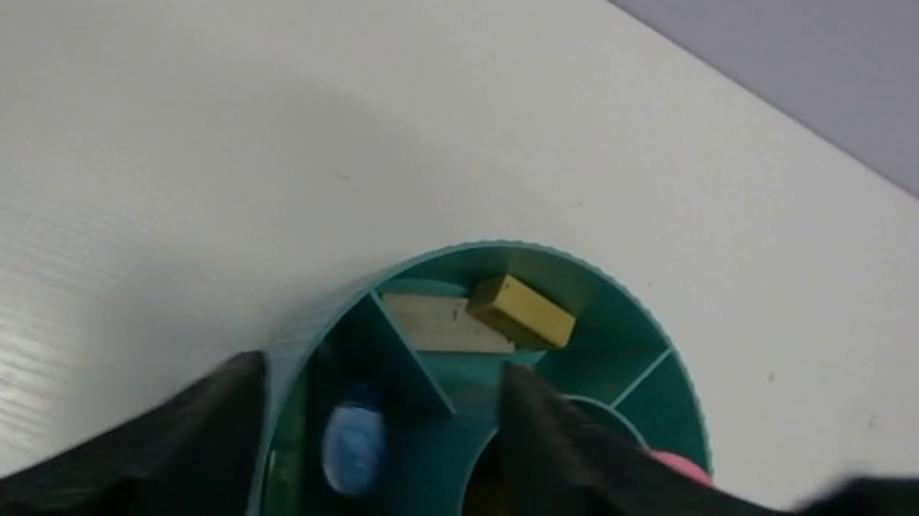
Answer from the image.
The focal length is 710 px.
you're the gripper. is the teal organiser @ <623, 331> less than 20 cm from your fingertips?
yes
